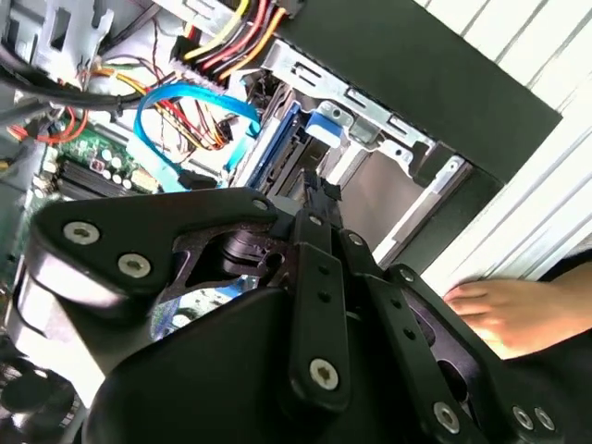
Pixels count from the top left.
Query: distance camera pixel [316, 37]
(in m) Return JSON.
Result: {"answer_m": 0.141}
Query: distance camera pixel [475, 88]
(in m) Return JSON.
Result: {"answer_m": 0.151}
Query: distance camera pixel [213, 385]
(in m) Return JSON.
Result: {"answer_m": 0.060}
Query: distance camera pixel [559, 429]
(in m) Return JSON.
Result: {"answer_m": 0.081}
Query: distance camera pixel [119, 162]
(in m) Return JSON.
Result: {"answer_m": 0.322}
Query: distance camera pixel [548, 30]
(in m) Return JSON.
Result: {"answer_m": 0.299}
